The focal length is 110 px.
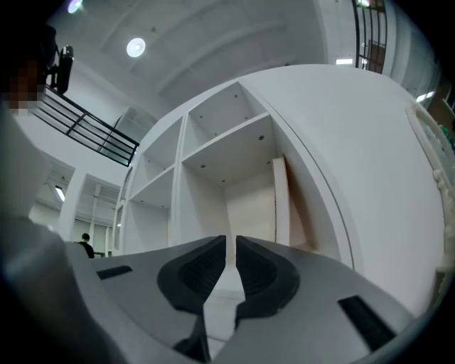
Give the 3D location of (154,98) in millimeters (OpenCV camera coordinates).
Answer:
(-2441, -2764, 2571)

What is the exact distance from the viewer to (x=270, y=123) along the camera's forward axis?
0.23 m

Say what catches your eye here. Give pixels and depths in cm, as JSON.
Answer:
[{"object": "book", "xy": [281, 203], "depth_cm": 21.3}]

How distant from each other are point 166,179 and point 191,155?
16.0cm

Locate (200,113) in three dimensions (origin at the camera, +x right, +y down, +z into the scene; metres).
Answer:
(-0.129, -0.327, 0.450)

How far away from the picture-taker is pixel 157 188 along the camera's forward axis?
402 millimetres

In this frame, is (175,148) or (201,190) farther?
(175,148)

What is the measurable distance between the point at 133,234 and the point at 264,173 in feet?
2.20

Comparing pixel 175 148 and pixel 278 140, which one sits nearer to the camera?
pixel 278 140

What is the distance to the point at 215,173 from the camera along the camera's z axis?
0.37m

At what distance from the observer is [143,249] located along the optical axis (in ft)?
1.30

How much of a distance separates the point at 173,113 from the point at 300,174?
196.8cm

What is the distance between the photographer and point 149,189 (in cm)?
39.4

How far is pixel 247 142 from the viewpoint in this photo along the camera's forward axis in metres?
0.27

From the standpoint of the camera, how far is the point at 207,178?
0.39m

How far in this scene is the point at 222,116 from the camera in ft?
1.59

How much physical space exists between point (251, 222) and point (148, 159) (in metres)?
0.73

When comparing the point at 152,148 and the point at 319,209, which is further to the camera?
the point at 152,148
